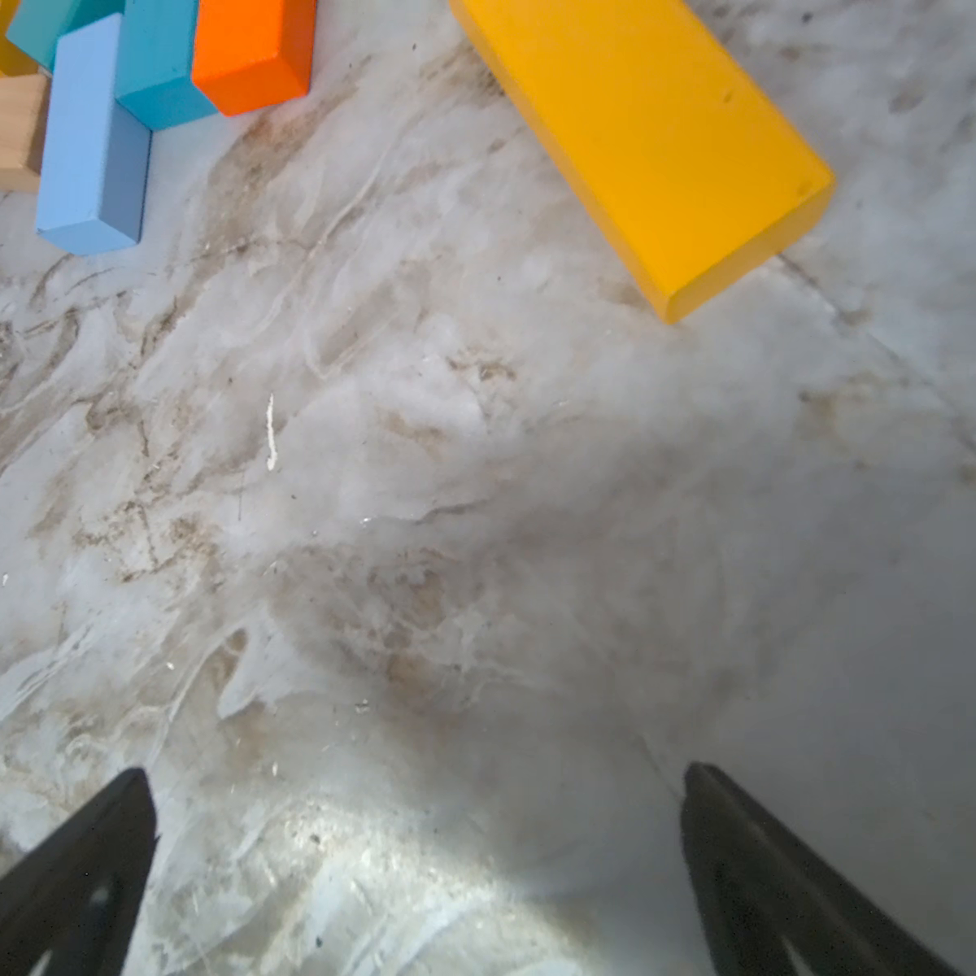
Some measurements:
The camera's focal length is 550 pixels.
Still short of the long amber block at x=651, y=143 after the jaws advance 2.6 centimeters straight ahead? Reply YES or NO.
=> YES
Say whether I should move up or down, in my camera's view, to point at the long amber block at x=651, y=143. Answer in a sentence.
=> Camera frame says up.
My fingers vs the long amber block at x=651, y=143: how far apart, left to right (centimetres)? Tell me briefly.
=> 4.0 centimeters right or so.
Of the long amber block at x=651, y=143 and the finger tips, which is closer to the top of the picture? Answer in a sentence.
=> The long amber block at x=651, y=143 is closer to the top edge than the finger tips.
